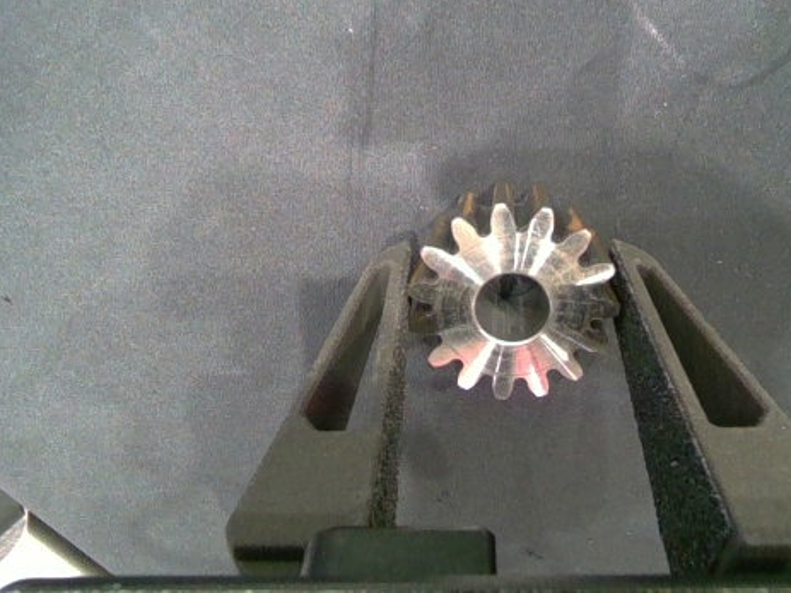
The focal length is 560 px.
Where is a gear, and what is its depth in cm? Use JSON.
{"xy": [520, 305], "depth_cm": 11.6}
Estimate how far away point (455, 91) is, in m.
0.118
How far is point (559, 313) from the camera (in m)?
0.112
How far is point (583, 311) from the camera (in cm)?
11.2
